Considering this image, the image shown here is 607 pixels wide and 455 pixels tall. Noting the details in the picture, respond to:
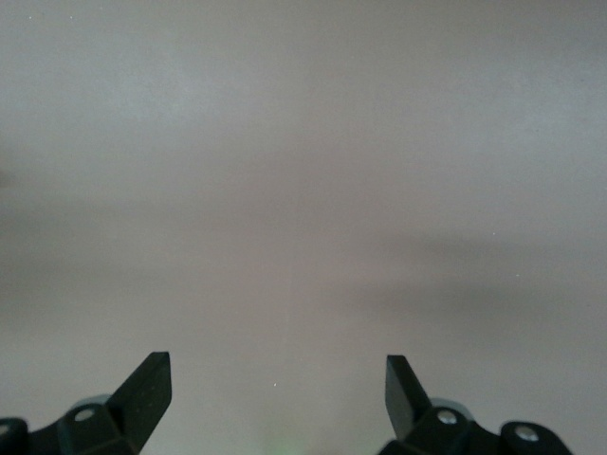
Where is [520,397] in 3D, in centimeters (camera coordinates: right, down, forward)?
(35.8, 28.2, 60.8)

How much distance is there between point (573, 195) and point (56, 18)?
2.551 ft

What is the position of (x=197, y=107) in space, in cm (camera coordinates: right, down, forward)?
(-15.4, -17.3, 52.2)

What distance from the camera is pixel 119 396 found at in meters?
0.12

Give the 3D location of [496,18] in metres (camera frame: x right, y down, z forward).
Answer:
(0.257, -0.284, 0.490)

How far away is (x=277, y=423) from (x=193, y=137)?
49.1cm

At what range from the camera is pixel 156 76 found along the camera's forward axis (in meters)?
0.51

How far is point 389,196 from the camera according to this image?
0.54 meters

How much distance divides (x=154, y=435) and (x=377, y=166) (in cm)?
59.7

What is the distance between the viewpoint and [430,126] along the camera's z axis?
0.52m

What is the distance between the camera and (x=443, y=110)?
516 mm

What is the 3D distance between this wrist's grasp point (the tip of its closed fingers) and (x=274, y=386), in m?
0.50

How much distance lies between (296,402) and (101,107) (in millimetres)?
554

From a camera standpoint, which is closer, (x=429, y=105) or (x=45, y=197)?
(x=429, y=105)

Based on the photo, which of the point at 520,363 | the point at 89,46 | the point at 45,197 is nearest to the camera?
the point at 89,46

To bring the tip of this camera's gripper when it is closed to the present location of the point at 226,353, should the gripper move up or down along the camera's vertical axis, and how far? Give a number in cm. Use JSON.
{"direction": "down", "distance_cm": 14.5}

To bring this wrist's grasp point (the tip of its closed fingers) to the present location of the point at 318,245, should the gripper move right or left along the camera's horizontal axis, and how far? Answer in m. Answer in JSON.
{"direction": "right", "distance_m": 0.029}

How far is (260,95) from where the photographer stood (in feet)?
1.69

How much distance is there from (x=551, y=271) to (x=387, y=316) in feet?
0.86

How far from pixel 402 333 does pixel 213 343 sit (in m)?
0.31

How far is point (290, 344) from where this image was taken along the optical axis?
1.960 feet

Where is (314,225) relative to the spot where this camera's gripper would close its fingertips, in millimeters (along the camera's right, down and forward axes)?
(24, -66, 391)

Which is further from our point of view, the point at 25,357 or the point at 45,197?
the point at 25,357

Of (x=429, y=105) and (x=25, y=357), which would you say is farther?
(x=25, y=357)

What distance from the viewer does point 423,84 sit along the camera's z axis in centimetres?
51.0

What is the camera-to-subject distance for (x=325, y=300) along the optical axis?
0.58 meters

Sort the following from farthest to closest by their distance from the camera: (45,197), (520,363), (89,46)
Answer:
(520,363)
(45,197)
(89,46)
